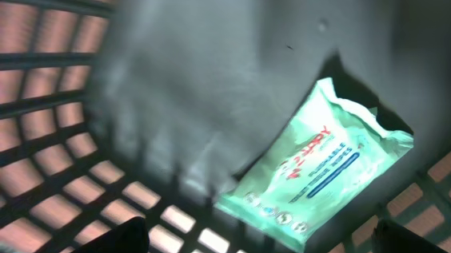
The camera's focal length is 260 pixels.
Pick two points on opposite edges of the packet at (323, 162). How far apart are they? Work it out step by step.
Physical size ≈ 12.1 cm
Opposite edges: (264, 232), (368, 110)
Size in the image = √((368 − 264)² + (232 − 110)²) = 160 px
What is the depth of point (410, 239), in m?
0.075
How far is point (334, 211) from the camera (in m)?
0.201
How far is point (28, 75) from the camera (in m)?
0.143
